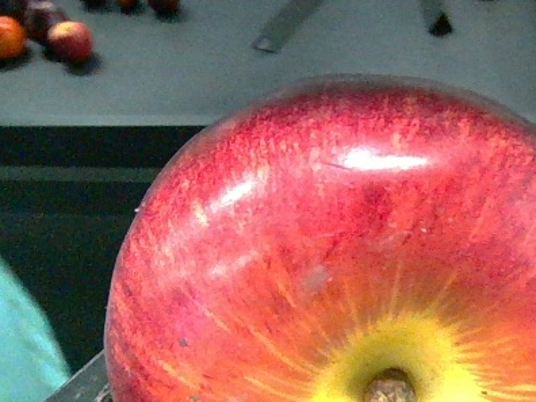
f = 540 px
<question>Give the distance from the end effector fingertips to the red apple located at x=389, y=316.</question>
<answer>4.2 cm</answer>
